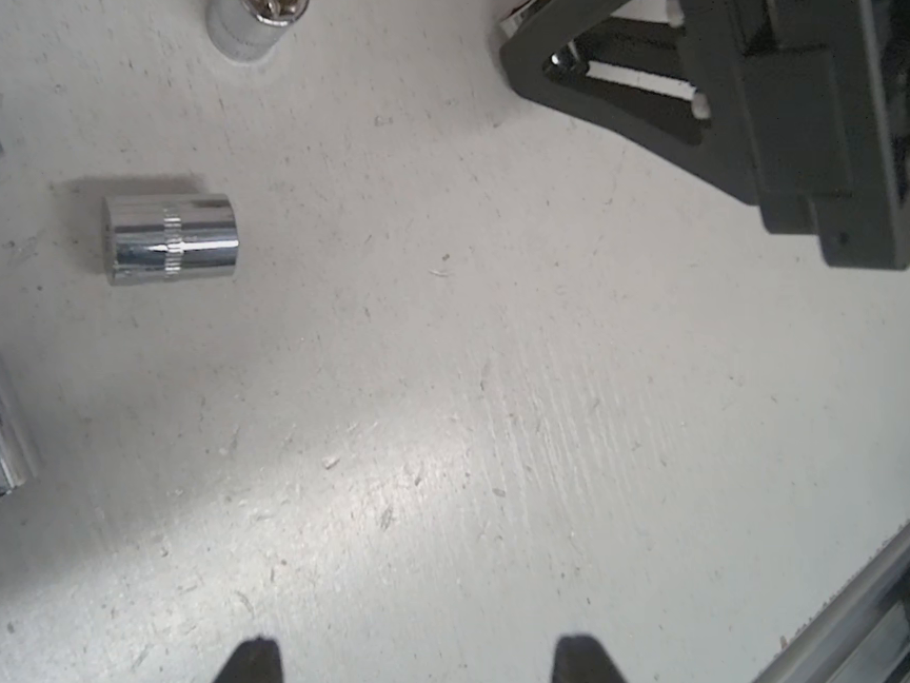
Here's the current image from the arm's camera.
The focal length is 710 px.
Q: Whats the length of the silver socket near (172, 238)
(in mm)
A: 27 mm
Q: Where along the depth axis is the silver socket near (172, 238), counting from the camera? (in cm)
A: 14.5 cm
